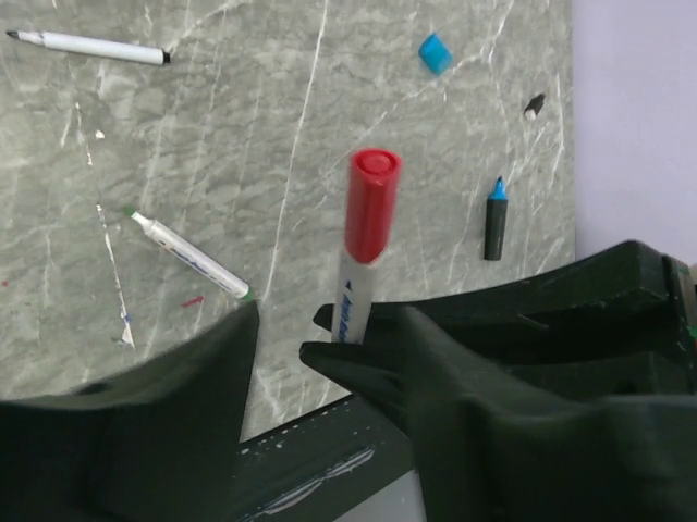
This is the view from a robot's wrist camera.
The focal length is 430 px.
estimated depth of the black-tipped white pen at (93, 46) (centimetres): 27
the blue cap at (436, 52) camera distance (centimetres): 42
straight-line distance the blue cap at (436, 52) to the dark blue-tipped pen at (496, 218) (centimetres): 19
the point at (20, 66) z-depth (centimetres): 25
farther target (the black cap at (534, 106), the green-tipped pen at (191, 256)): black cap
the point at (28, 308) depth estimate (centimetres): 27
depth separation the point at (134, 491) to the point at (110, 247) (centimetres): 22
